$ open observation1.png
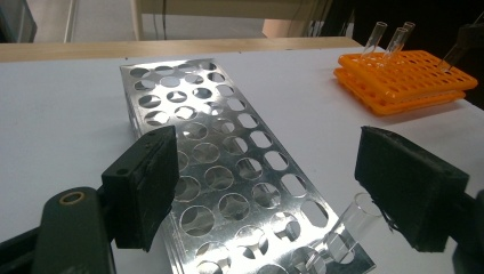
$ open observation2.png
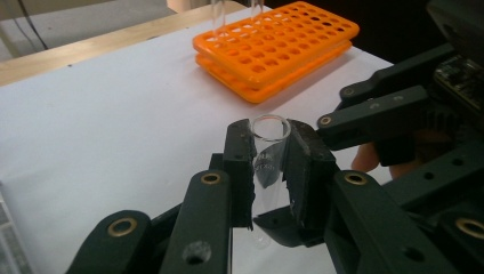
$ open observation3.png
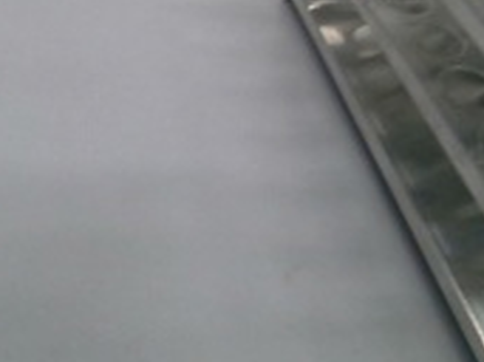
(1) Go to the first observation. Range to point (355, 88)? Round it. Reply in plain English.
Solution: Point (355, 88) lies at roughly 40 centimetres from the camera.
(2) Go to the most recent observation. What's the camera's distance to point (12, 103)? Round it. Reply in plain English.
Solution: Point (12, 103) lies at roughly 20 centimetres from the camera.
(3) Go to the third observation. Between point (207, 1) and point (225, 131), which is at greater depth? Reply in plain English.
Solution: Of point (207, 1) and point (225, 131), the one sitting further away is point (207, 1).
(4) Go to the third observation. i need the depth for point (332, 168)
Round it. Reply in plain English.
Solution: The camera's distance to point (332, 168) comes out to 22 centimetres.
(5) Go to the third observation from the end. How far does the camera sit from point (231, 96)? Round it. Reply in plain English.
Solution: Relative to the camera, point (231, 96) sits at a depth of 23 centimetres.
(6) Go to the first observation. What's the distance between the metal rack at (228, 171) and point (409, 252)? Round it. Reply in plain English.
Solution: From the metal rack at (228, 171) to point (409, 252) it is 20 centimetres.
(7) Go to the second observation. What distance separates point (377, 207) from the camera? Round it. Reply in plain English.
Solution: The z-distance from the camera to point (377, 207) is 6 centimetres.
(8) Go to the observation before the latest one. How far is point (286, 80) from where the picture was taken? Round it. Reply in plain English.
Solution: The picture puts point (286, 80) at a depth of 32 centimetres.
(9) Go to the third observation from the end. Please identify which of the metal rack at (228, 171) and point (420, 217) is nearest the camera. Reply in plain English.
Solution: Out of the metal rack at (228, 171) and point (420, 217), closest to the camera is point (420, 217).
